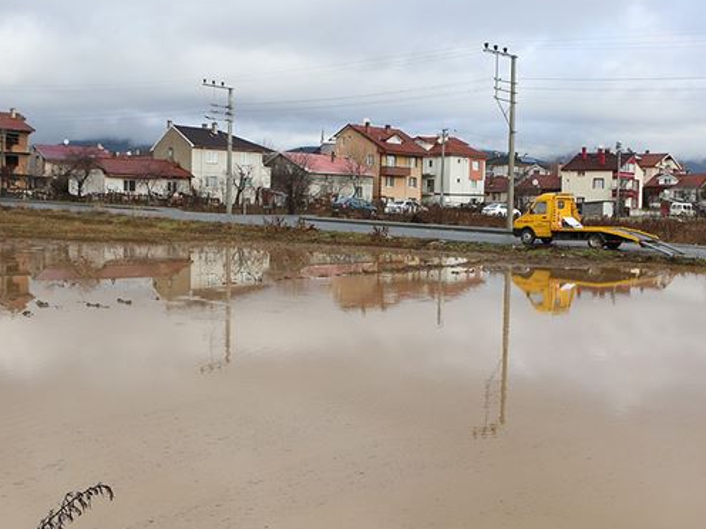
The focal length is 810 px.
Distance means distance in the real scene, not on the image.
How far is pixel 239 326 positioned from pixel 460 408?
558 centimetres

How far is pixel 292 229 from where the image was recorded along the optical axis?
35.2 metres

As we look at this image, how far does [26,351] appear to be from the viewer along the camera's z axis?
35.2ft

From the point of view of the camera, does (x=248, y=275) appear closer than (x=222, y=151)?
Yes

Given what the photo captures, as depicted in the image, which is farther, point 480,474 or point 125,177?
point 125,177

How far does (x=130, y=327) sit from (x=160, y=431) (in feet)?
17.7

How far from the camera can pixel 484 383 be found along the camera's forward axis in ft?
31.8

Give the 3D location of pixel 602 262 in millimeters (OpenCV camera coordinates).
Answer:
(8282, -67, 26756)

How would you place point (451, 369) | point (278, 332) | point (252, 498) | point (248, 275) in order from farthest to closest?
point (248, 275), point (278, 332), point (451, 369), point (252, 498)

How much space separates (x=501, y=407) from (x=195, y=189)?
65605 millimetres

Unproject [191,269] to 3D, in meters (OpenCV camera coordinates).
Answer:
(-4.30, 0.14, 21.83)

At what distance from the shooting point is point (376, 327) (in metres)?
13.4

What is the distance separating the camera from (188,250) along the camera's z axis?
27.4m

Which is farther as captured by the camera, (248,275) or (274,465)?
(248,275)

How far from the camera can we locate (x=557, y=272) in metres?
23.8

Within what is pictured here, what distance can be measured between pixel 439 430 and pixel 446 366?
282 centimetres

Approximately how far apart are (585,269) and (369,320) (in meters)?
12.6

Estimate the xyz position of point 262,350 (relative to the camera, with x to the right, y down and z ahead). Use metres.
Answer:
(-1.25, 1.20, 11.29)

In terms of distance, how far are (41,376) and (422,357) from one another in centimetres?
481

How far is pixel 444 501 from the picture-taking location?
20.0 feet

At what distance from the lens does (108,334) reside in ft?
39.5

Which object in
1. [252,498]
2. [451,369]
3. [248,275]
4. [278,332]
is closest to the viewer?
[252,498]

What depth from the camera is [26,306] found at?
14.5 m
